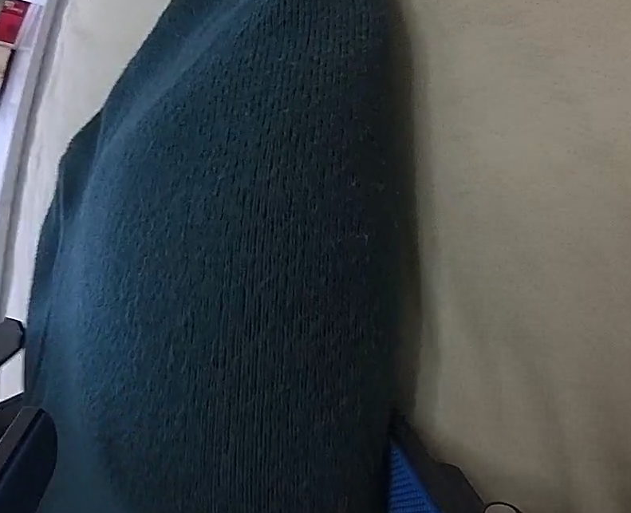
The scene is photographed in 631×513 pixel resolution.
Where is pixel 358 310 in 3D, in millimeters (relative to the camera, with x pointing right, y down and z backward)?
(9, 11, -106)

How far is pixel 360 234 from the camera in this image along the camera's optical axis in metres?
0.108

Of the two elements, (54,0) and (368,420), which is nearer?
(368,420)

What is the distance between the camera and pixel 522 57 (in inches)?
3.34

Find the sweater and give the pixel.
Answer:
[235,219]

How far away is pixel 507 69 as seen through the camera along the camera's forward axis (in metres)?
0.088

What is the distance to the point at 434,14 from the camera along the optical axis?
104mm

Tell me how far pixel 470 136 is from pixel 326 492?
80mm

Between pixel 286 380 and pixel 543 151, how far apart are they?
7.1cm

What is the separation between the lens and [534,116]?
83 mm

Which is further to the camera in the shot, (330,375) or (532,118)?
(330,375)

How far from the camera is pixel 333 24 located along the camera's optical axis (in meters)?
0.115

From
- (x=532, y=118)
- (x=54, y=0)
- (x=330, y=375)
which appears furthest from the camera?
(x=54, y=0)

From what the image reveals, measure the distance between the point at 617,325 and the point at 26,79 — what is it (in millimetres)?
1565

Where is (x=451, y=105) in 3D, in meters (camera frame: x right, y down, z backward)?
(0.030, -0.032, -0.100)

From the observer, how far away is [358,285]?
4.19 inches

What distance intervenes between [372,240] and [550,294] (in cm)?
4.2

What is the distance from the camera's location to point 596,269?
7.1 cm
